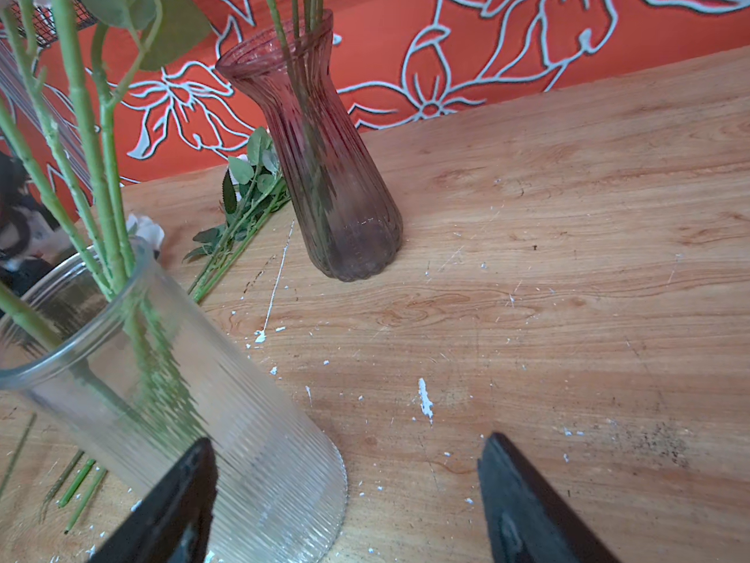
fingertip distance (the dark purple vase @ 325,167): 26.0 centimetres
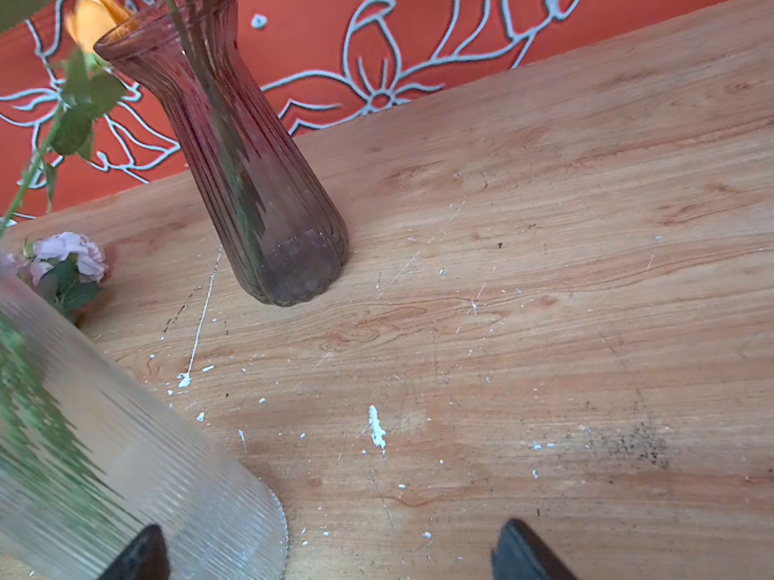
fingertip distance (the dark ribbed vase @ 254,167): 27.4 centimetres
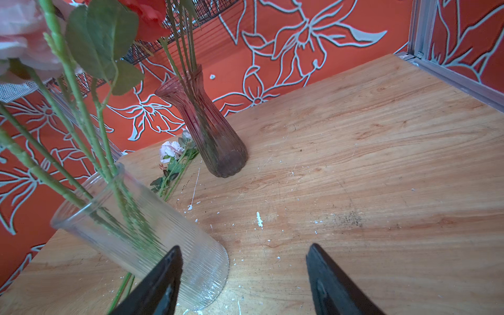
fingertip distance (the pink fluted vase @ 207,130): 28.9 centimetres
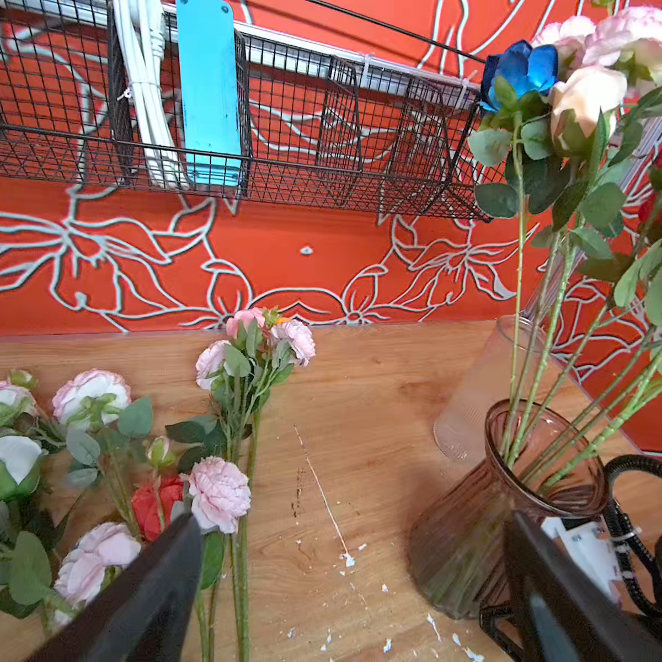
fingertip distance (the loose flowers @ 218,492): 30.5 centimetres
